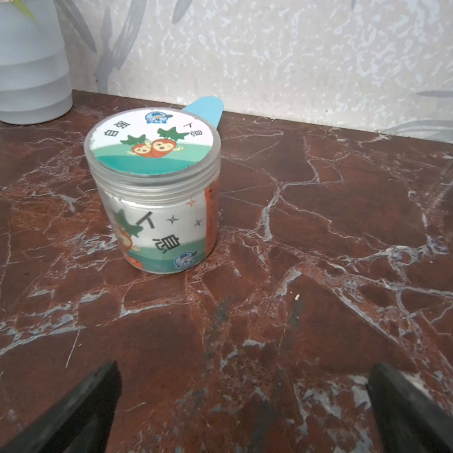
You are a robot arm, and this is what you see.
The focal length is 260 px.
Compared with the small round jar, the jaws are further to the right in the image.
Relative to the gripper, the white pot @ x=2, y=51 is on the left.
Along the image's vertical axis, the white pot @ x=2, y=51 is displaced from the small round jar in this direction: up.
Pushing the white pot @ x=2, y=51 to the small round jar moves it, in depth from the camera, closer
